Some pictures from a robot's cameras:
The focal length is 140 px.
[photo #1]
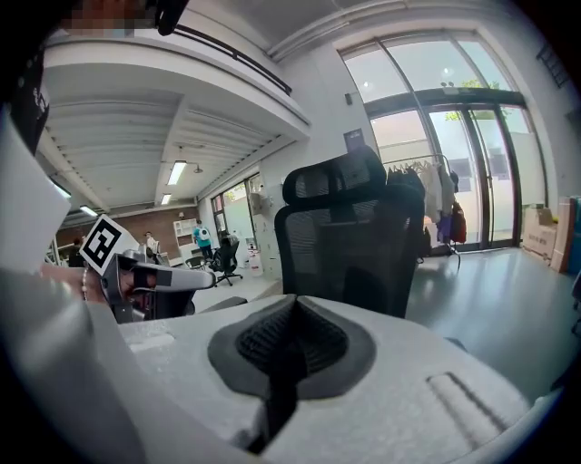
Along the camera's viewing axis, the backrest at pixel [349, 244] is 0.4 m out.
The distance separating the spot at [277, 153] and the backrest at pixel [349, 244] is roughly 2.9 m.
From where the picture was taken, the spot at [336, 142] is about 2.0 m away.
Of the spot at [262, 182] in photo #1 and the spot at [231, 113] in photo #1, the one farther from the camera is the spot at [262, 182] in photo #1.
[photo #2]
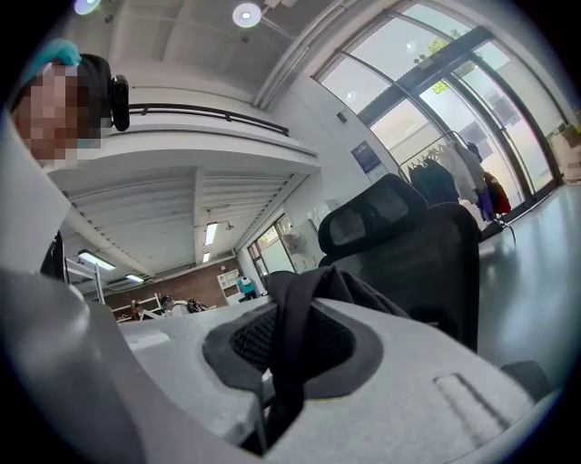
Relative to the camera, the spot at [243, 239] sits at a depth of 5.0 m.
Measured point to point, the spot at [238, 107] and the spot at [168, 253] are 4.4 m apart.
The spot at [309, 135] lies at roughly 2.4 m from the camera.
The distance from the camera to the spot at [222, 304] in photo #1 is 0.4 m.
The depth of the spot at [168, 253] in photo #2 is 3.2 m.
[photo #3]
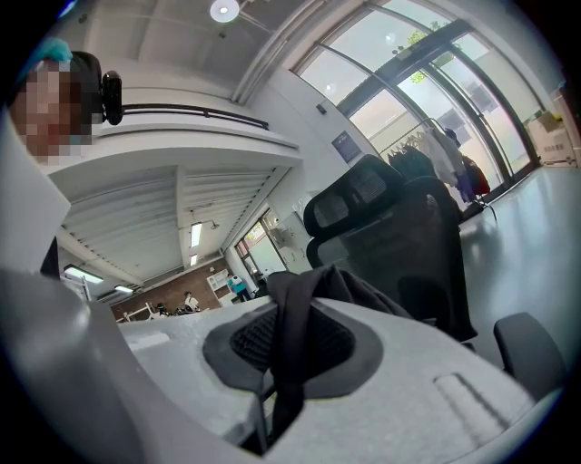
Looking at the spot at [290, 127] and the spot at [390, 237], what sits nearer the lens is the spot at [390, 237].
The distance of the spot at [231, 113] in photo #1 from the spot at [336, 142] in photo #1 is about 1.7 m.
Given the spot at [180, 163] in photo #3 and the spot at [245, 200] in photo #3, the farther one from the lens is the spot at [245, 200] in photo #3.
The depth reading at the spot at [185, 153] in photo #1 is 2.1 m.
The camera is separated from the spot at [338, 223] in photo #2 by 0.5 m.
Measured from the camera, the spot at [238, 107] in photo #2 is 2.4 m away.
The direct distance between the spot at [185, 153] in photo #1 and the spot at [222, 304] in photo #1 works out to 3.1 m.
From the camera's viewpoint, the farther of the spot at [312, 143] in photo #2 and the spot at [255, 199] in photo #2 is the spot at [255, 199] in photo #2.
